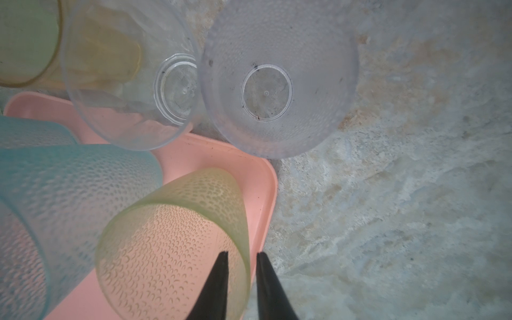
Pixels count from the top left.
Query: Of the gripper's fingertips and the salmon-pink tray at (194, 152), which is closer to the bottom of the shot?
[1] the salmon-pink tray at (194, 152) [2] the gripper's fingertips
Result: [2] the gripper's fingertips
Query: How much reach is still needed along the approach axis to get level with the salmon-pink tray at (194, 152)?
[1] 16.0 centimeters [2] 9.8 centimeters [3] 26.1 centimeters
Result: [2] 9.8 centimeters
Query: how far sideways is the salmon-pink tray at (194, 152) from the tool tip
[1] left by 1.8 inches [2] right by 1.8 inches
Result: [1] left by 1.8 inches
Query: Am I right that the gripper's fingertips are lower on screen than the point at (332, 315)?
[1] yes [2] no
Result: [2] no
